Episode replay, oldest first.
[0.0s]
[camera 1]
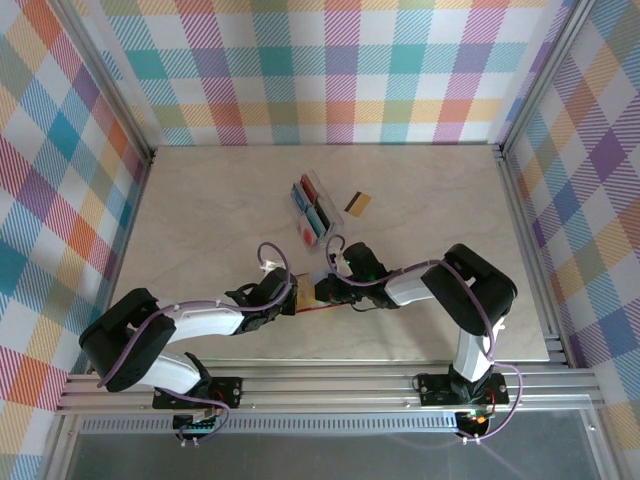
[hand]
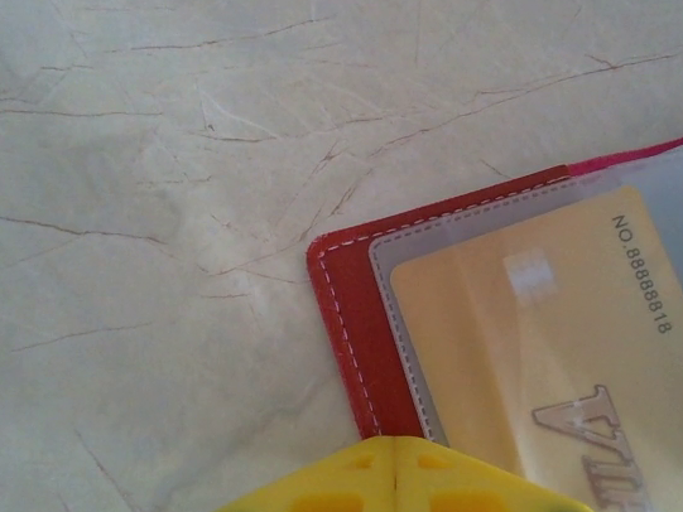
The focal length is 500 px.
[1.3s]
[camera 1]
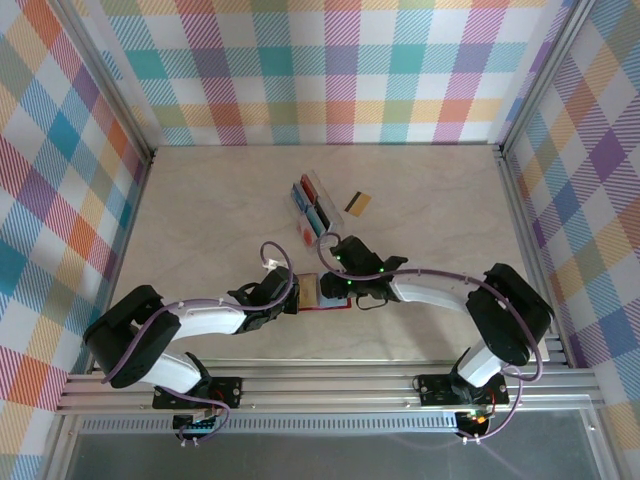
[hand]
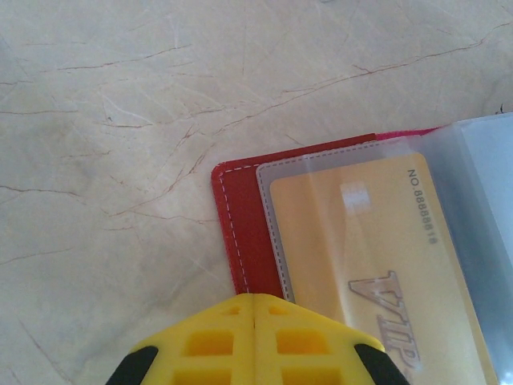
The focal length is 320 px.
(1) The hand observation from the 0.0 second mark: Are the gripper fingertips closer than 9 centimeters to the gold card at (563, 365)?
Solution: yes
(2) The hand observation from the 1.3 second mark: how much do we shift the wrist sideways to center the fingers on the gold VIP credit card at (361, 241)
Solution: right 3.3 centimeters
